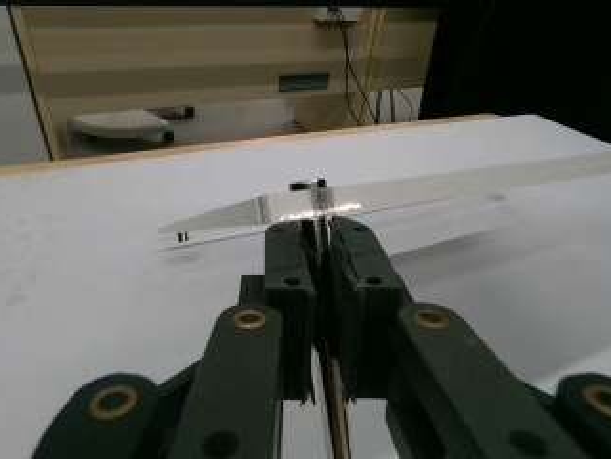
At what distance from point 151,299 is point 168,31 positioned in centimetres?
121.4

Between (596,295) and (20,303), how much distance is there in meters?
0.39

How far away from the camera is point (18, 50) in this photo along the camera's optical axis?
1.06 m

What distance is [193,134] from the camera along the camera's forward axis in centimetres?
192.5

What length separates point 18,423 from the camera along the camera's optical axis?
18.5cm

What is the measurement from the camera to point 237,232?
1.076 feet

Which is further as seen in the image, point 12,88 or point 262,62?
point 262,62

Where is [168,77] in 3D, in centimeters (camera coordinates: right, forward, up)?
(-44.2, 130.3, 49.0)

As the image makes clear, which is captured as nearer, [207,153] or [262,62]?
[207,153]

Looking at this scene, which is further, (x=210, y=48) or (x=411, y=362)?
(x=210, y=48)

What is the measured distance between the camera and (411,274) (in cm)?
30.6

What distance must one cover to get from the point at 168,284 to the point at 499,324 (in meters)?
0.22

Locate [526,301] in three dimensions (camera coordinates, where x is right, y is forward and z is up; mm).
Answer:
(149, 293, -49)

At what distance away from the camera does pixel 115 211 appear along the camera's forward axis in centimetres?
33.6

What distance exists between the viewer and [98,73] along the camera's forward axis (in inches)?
47.61

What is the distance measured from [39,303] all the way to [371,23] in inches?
59.82

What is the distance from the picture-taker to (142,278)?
0.899ft

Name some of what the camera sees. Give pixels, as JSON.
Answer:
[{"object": "silver corner bolt", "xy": [308, 186]}]
